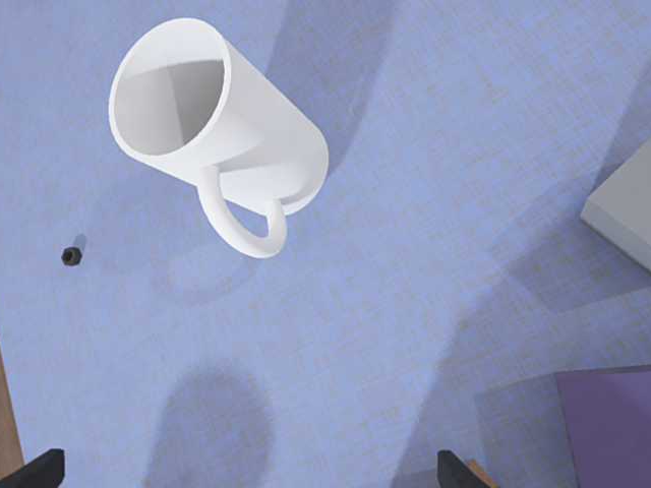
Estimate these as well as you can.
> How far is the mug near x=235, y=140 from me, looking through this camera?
About 8.5 inches
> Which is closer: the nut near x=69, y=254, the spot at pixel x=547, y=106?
The spot at pixel x=547, y=106
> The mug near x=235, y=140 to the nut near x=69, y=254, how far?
About 8.7 inches
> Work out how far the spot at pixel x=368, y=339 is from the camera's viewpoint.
About 10.7 inches
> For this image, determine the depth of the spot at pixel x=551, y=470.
About 9.1 inches
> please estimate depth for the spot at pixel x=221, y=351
About 12.0 inches
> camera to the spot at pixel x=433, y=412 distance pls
About 10.0 inches
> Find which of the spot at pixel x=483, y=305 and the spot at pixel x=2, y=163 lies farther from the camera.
The spot at pixel x=2, y=163
